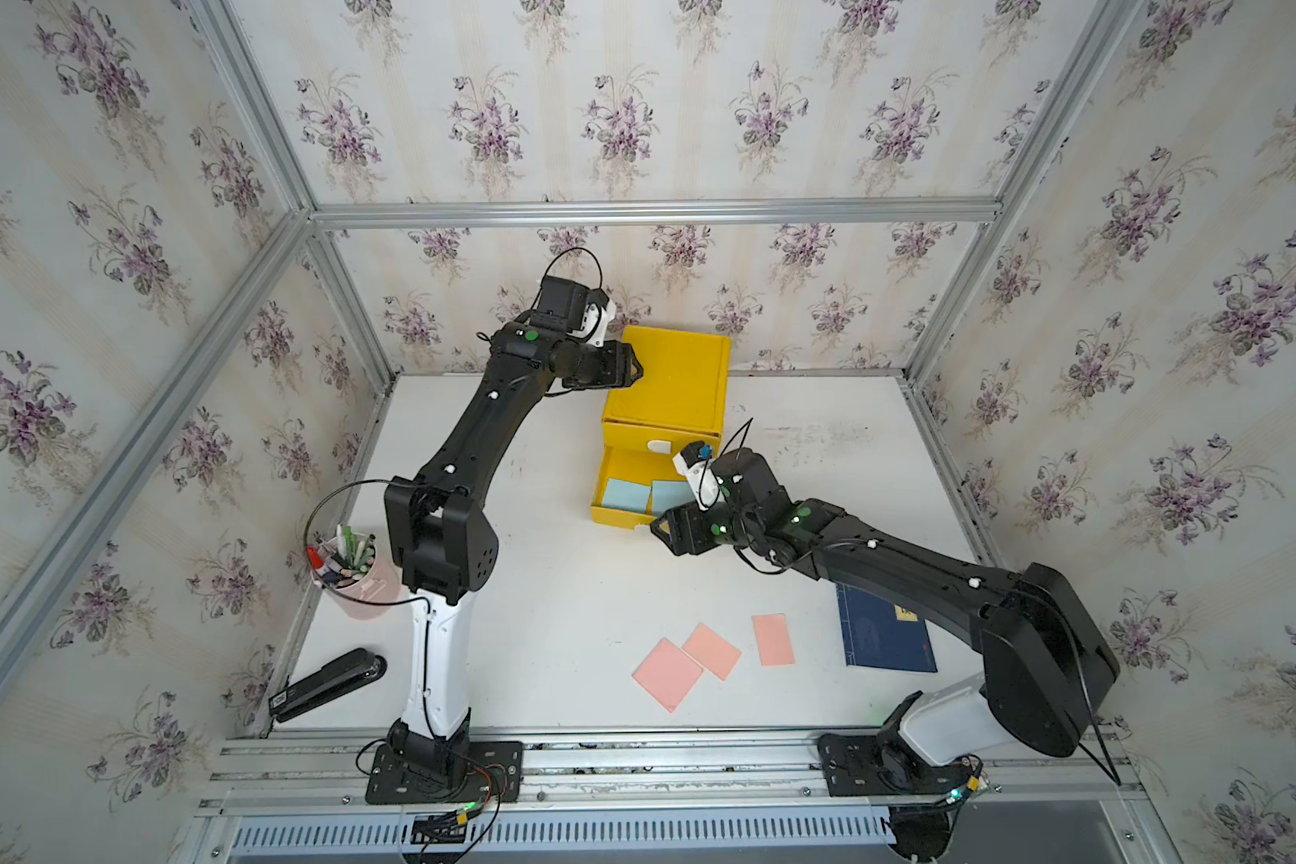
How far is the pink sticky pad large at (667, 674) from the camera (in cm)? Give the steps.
Edge pixels: (647, 693), (687, 654)
Physical size ≈ 8.1 cm
Apparent size = √((687 - 647)² + (693 - 654)²) = 56 px
Focal length ≈ 560 px
Depth = focal length × physical size / apparent size = 560 × 8.1 / 56 = 81.0 cm
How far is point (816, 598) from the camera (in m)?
0.91
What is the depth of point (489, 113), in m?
0.87
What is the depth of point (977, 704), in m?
0.51
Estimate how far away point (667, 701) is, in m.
0.81
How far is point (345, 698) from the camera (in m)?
0.81
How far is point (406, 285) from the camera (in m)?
1.09
